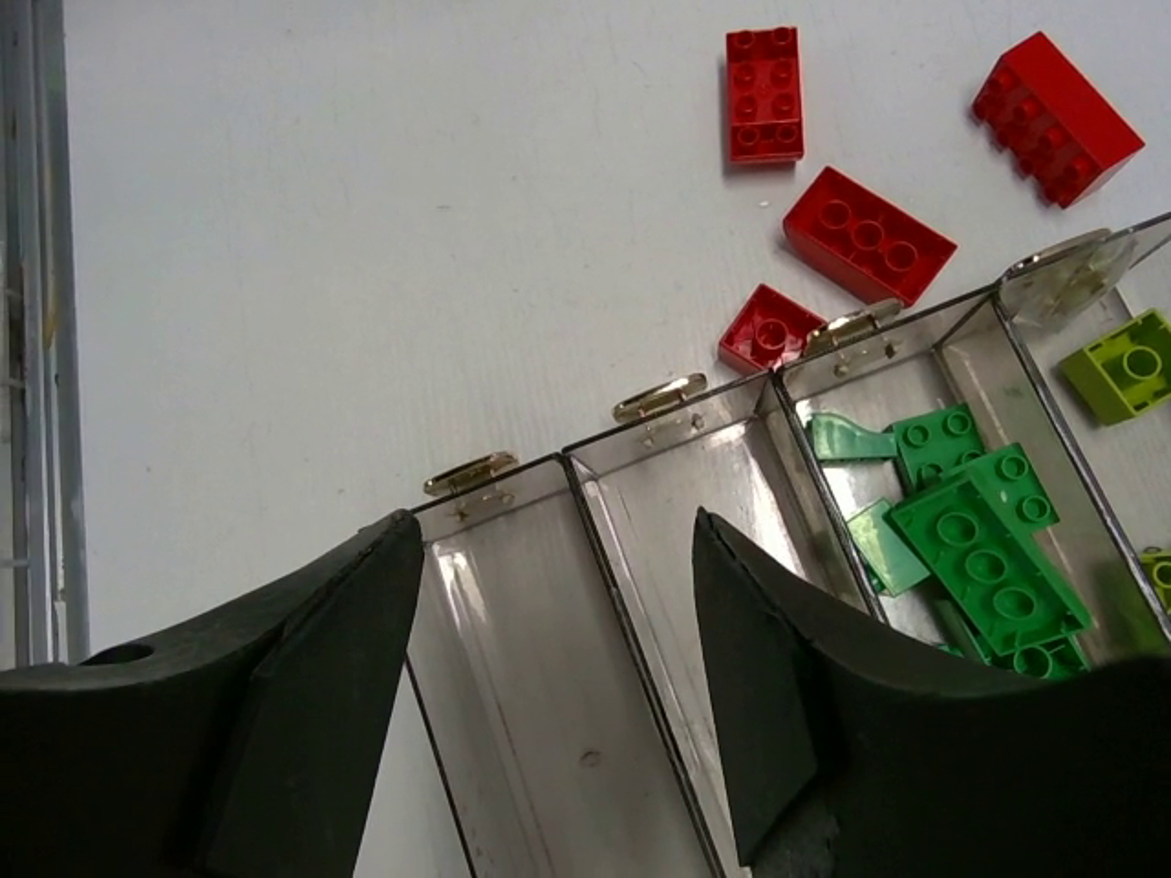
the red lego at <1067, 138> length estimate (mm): 65
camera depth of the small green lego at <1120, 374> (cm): 27.2
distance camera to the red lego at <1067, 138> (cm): 28.2
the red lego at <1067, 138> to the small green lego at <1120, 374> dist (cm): 9.7
